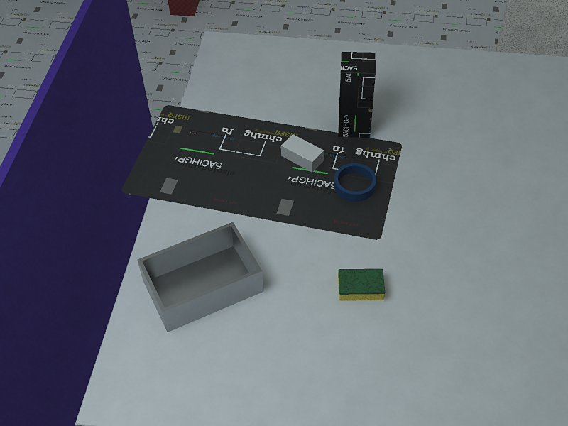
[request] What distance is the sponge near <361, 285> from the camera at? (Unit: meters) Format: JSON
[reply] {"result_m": 1.56}
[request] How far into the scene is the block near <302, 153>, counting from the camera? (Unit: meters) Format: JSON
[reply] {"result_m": 1.78}
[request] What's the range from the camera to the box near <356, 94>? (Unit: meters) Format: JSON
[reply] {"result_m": 1.75}
